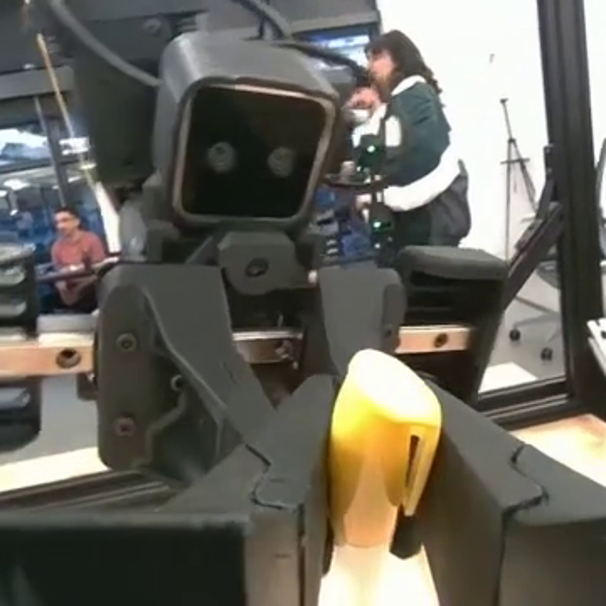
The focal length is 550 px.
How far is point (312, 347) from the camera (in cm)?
15.6
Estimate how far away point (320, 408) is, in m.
0.089
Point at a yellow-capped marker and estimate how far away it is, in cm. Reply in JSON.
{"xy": [386, 414], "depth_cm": 7.6}
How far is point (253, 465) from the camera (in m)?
0.069
